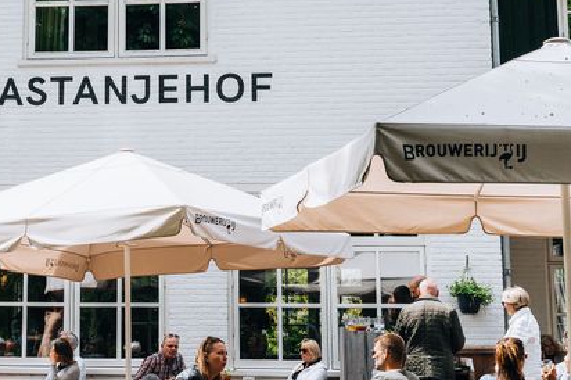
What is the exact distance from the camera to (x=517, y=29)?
1659cm

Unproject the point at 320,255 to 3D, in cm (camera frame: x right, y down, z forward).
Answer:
(27, 51, 995)

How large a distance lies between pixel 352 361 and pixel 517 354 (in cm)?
333

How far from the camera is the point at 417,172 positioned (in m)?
6.23

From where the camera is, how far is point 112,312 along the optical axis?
14.0 metres

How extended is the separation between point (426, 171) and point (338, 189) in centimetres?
79

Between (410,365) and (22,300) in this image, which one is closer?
(410,365)

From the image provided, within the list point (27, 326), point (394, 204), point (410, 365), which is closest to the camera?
point (394, 204)

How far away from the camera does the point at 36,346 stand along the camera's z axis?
45.5 feet

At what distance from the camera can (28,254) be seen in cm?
1116

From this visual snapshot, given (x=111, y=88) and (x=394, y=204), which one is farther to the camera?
(x=111, y=88)

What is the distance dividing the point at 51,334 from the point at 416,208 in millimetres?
6228

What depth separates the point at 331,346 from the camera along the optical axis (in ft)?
45.4

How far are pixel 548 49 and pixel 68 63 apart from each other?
7695 mm

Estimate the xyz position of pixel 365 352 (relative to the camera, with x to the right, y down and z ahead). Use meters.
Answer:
(0.74, 1.54, 12.30)

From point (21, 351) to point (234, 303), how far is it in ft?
7.98

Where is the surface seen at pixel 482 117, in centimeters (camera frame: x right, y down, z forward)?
(96, -36, 634)

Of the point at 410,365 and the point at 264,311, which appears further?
the point at 264,311

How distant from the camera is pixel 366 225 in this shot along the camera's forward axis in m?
8.81

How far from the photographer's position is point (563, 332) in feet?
54.8

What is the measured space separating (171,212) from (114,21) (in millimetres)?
6194

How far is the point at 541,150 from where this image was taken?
20.2 ft

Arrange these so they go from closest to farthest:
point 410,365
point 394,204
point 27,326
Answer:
point 394,204
point 410,365
point 27,326
